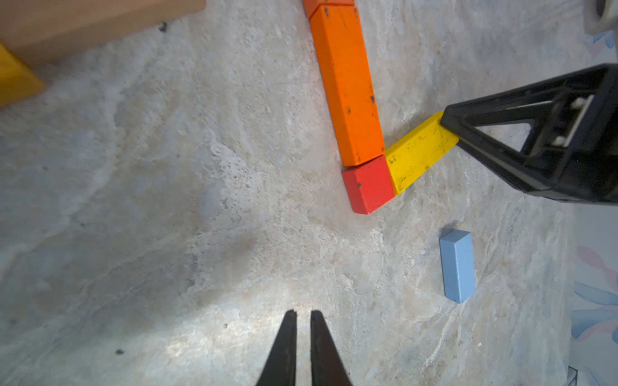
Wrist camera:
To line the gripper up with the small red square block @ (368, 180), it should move 42 mm right and 32 mm up.
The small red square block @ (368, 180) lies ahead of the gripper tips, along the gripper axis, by 71 mm.
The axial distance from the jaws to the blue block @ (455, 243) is 98 mm.
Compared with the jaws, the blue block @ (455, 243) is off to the right.
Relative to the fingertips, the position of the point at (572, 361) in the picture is lower.
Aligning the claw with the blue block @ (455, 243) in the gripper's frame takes 140 mm right and 39 mm down.
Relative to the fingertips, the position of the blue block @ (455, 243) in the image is higher.
